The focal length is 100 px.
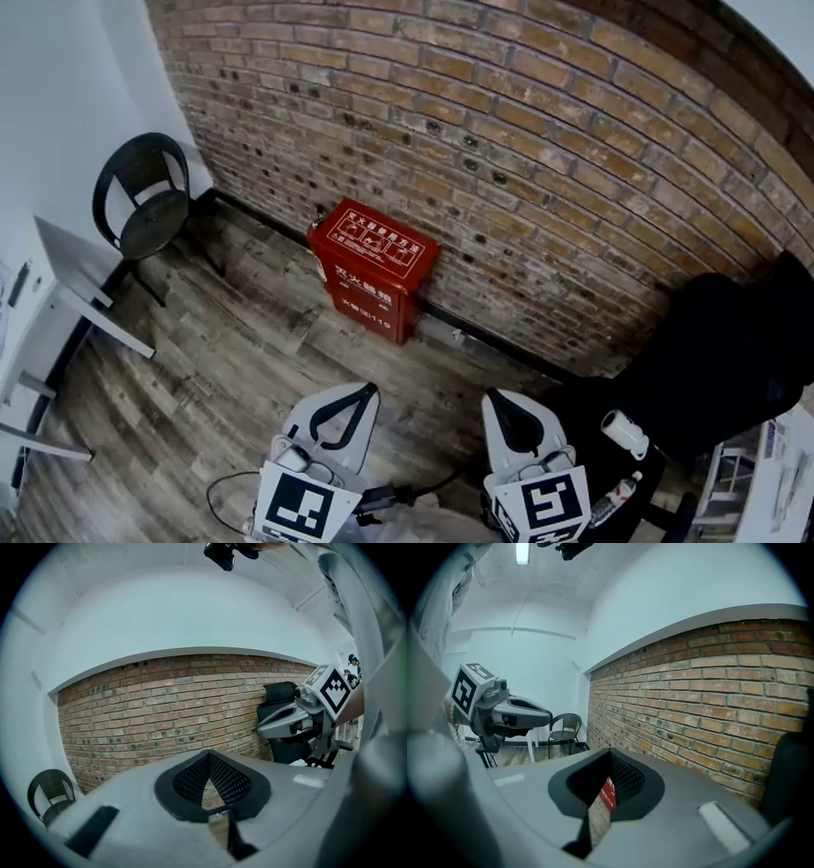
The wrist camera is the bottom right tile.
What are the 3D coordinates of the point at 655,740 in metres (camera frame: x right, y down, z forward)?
(0.287, 0.253, 0.568)

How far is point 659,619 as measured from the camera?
387 millimetres

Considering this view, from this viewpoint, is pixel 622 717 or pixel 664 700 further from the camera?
pixel 622 717

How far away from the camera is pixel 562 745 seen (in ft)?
5.494

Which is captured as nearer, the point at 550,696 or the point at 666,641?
the point at 666,641

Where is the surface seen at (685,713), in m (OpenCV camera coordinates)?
(0.387, 0.060, 0.424)

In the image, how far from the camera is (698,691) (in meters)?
0.371

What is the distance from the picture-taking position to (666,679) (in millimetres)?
531

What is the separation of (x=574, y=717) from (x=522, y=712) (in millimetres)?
1588

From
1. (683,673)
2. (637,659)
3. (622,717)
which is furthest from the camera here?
(622,717)

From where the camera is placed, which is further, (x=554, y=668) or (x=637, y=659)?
(x=554, y=668)

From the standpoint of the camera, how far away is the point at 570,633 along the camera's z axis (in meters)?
1.528

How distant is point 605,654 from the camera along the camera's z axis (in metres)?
0.913

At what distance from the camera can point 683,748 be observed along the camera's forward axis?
1.346 ft

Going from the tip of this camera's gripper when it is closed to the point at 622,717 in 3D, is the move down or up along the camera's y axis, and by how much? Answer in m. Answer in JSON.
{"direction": "down", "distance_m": 0.094}

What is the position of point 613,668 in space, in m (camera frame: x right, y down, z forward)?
(0.031, -0.377, 1.042)

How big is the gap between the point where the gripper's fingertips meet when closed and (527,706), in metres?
0.190

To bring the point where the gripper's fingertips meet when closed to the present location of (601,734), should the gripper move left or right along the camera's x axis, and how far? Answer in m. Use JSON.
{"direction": "left", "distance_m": 0.125}

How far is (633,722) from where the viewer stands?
0.751 meters

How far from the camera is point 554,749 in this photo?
147.8 cm

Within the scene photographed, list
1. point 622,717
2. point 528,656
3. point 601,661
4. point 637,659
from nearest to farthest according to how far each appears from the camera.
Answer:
1. point 637,659
2. point 622,717
3. point 601,661
4. point 528,656

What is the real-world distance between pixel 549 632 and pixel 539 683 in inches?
37.31

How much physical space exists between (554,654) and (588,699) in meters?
1.024

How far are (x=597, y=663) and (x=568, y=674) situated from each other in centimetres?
77.3

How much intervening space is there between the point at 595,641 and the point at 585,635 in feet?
2.497

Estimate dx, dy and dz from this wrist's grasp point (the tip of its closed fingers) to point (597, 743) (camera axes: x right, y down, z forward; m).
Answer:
(-0.206, 0.562, 1.244)

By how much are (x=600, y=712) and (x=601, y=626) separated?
113.5 centimetres
